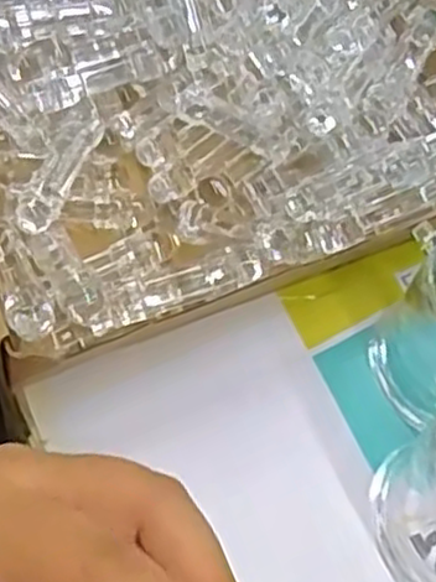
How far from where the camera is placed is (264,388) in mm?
446

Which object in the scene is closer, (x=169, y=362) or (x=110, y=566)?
(x=110, y=566)

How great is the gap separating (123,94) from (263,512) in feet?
0.80

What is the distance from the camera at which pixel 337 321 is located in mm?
465

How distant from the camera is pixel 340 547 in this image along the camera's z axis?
16.24 inches

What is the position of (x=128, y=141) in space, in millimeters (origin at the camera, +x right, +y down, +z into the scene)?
(-53, -89, 485)

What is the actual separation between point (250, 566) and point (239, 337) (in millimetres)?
113

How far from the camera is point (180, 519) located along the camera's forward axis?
0.21 metres

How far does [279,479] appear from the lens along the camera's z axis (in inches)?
16.76

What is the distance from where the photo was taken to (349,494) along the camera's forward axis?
0.42 meters

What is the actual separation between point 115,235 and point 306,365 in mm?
124

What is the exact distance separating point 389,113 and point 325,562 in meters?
0.24

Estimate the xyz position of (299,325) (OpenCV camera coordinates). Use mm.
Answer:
(44, 17, 461)

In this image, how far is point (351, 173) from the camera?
1.463ft

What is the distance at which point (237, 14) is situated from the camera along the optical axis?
49.1 cm

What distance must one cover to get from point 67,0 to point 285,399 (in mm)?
258

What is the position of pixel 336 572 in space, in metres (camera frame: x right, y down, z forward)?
(0.054, 0.127, 0.408)

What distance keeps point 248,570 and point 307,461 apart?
59mm

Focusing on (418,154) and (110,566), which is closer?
(110,566)

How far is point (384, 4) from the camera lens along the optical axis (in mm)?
486

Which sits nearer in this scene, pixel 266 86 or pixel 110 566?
pixel 110 566
